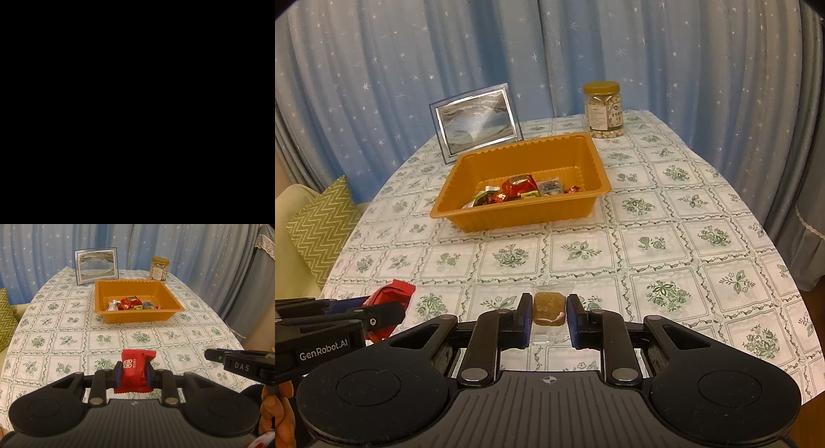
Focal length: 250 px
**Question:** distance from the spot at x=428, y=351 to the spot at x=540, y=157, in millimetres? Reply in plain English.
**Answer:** A string stretched from the spot at x=428, y=351 to the spot at x=540, y=157 would measure 475 mm.

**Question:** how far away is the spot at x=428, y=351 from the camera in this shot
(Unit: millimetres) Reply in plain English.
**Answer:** Measured from the camera, the spot at x=428, y=351 is 63 mm away.

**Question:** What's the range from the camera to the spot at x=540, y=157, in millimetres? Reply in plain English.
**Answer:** Relative to the camera, the spot at x=540, y=157 sits at a depth of 496 mm.

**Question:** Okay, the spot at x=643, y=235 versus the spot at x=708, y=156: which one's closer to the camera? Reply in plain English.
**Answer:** Weighing the spot at x=643, y=235 against the spot at x=708, y=156 for camera distance, the nearer is the spot at x=643, y=235.

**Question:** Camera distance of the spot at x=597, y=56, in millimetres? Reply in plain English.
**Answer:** Along the camera's viewing axis, the spot at x=597, y=56 is 701 mm out.

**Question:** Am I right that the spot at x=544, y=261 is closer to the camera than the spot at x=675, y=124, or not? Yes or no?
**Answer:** yes

